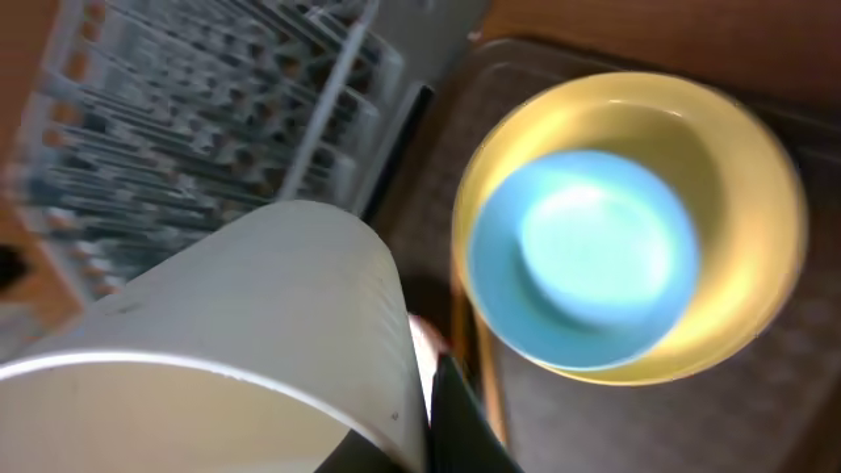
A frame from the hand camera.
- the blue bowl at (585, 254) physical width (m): 0.120
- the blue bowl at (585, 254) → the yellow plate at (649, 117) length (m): 0.091
